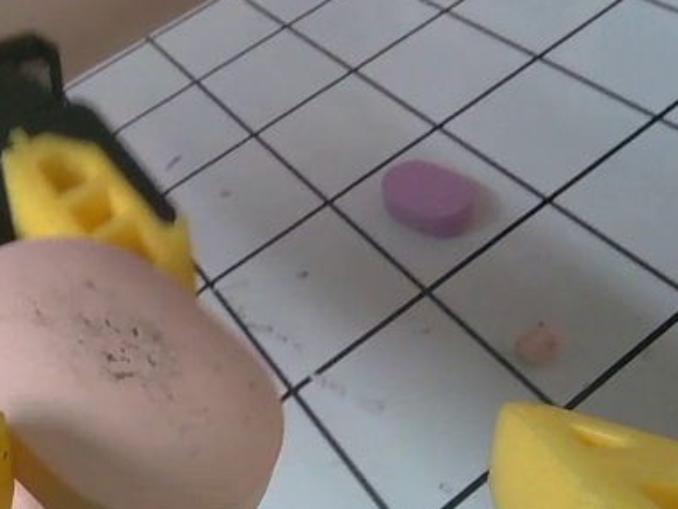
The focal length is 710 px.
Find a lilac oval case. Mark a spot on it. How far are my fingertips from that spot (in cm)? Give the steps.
Where the fingertips would meet: at (253, 444), depth ~ 9.3 cm
Lilac oval case: at (429, 198), depth ~ 43.9 cm
Ahead = object depth - fingertip depth = 43.9 - 9.3 = 34.6 cm
Right of the fingertips ~ 11.8 cm
Down from the fingertips ~ -2.6 cm
Straight-line distance = sqrt(ahead**2 + right**2 + down**2) = sqrt(34.6**2 + 11.8**2 + (-2.6)**2) = 36.6 cm
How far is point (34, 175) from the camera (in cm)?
14.6
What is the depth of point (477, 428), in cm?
36.1
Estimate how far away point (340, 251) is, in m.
0.46
